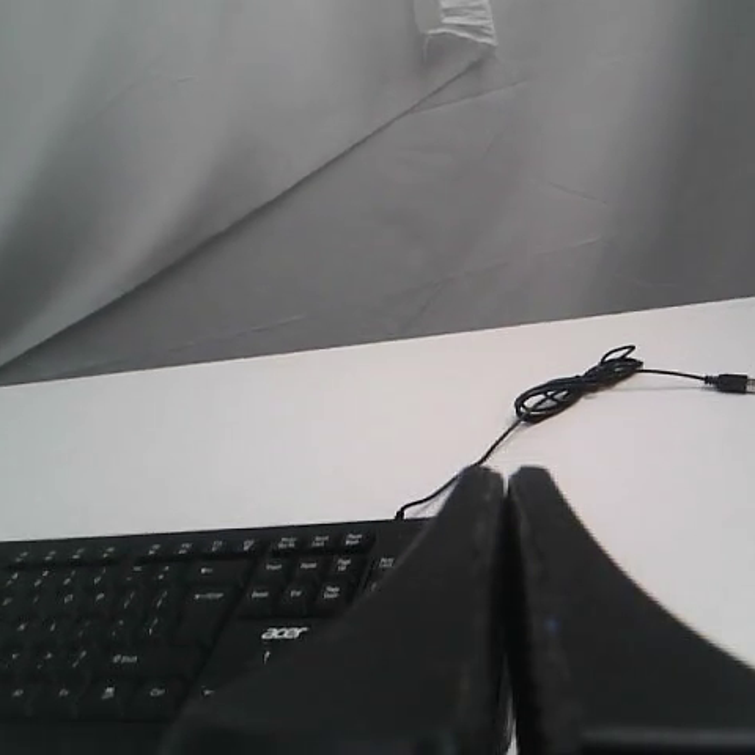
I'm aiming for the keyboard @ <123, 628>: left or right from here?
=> Left.
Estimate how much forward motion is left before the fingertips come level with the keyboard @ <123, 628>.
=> 8.4 in.
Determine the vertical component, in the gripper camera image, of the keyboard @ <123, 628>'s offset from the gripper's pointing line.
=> 7.6 in down.
